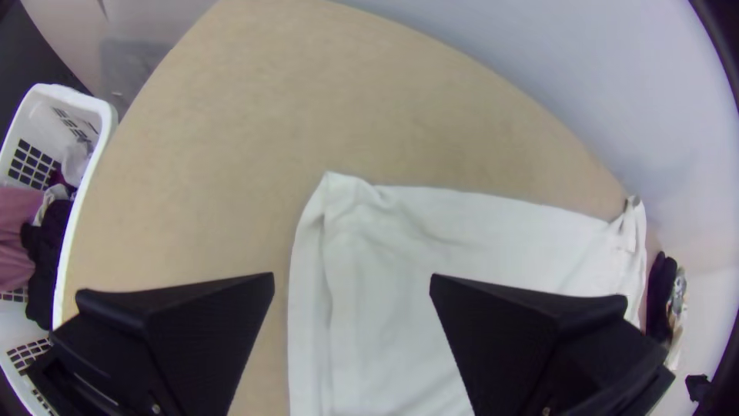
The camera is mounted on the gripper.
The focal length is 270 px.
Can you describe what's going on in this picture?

A wrist or gripper camera looks down at a tan surface with a piece of white fabric spread over part of it. Two dark gripper fingers reach in from the bottom, and a white plastic basket holding pink and dark fabrics sits at the left. Some dark items are bunched up near the right edge, by a pale wall or similar surface.

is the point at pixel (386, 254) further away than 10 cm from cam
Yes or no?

yes

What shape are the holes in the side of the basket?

Small and rectangular

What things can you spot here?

White fabric, tan surface, white basket with fabrics, black gripper fingers, dark bundled items

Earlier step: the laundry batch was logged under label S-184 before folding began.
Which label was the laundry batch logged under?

S-184

